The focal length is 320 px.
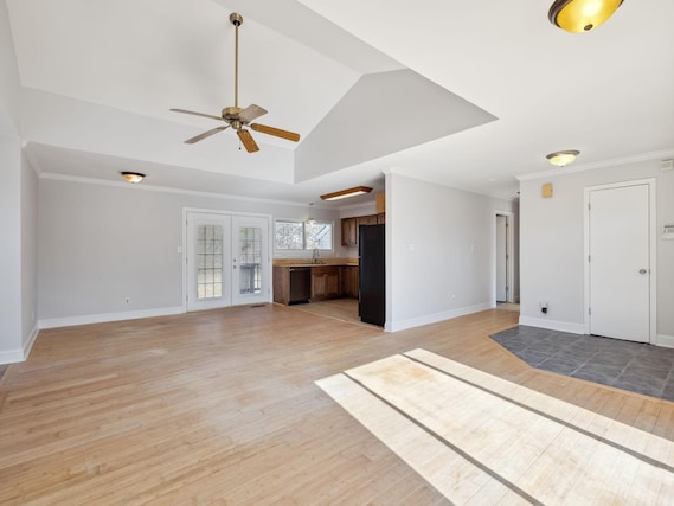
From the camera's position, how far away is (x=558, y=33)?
6.32 feet

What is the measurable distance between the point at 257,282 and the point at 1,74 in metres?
5.41

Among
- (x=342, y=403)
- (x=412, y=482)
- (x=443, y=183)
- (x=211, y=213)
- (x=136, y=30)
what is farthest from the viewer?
(x=211, y=213)

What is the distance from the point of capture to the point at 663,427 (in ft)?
7.16

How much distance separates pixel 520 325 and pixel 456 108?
3.72 meters

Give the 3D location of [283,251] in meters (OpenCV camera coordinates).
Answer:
(-1.36, -0.03, 8.04)

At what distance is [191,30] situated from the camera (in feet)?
11.1

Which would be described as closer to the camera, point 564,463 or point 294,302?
point 564,463

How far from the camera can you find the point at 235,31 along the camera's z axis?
3414 mm

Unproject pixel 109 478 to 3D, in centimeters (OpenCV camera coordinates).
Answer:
(-124, 123, 173)

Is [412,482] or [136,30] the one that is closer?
[412,482]

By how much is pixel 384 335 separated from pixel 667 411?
285 cm

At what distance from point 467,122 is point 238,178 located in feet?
12.0

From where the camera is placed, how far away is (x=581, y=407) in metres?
2.47

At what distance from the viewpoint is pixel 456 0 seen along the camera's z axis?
1.72 metres

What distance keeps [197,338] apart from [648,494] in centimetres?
462

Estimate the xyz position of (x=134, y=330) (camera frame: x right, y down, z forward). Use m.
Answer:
(-3.17, 1.21, 4.96)

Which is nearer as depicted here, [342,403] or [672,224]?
[342,403]

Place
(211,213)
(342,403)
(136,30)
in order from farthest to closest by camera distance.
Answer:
1. (211,213)
2. (136,30)
3. (342,403)

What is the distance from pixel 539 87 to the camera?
2.48m

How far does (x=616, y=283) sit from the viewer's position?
435 centimetres

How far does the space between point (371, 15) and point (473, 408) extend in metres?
2.79

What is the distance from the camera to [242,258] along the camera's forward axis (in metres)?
7.29
